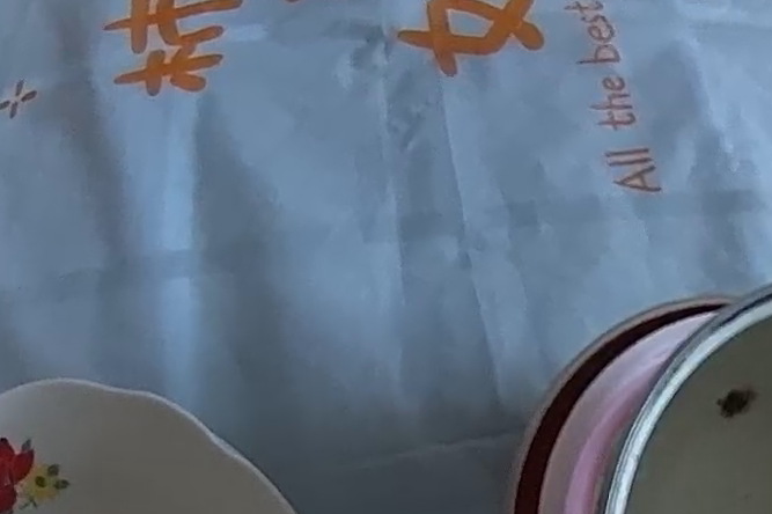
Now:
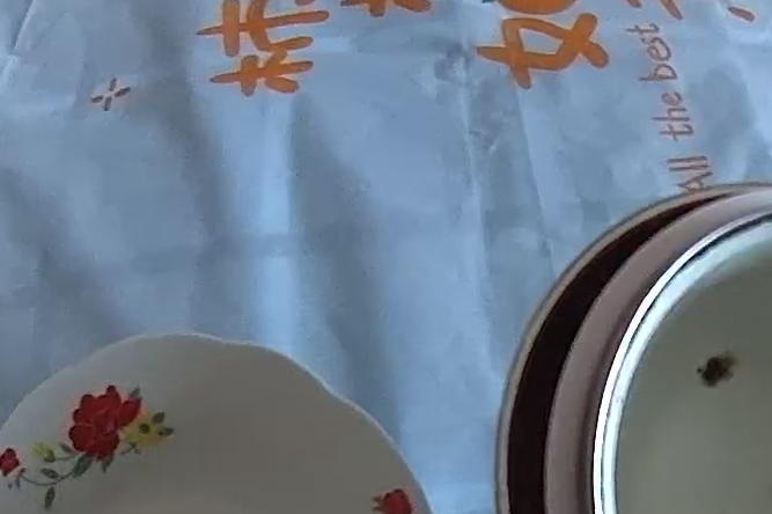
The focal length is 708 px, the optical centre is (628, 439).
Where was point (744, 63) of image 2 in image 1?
[697, 42]
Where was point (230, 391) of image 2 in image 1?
[121, 443]
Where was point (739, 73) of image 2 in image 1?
[690, 54]
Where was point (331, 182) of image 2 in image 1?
[236, 191]
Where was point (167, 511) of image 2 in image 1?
out of view
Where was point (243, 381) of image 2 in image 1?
[132, 432]
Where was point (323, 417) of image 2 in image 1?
[214, 473]
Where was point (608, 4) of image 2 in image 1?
out of view
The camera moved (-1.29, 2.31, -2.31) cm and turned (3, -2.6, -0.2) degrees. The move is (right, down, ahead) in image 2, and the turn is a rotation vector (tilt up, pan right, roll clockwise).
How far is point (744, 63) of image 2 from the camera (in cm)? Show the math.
Match in image 1: (697, 42)
Lens distortion: too large to triangulate
Depth by eye ≈ 31.0 cm
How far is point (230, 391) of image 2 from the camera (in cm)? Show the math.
Match in image 1: (121, 443)
Lens distortion: too large to triangulate
Depth by eye ≈ 18.6 cm
